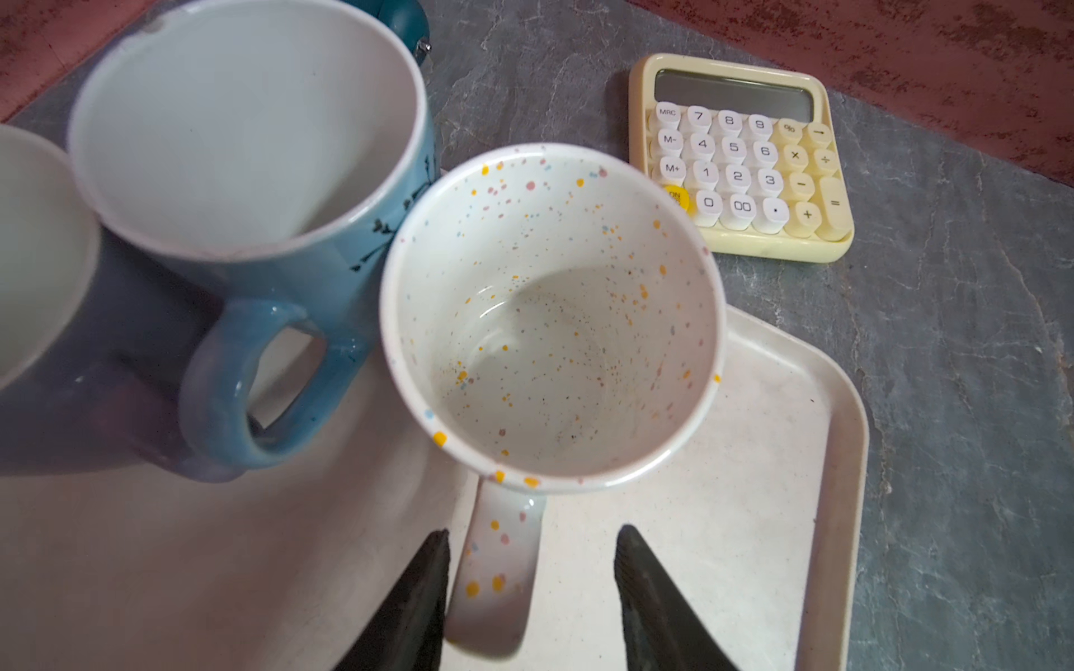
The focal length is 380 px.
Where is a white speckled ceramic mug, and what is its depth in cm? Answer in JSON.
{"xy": [535, 257], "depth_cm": 14.7}
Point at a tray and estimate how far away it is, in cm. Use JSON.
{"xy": [158, 571], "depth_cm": 14.6}
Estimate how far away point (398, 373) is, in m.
0.087
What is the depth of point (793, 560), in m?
0.170
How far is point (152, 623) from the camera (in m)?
0.141
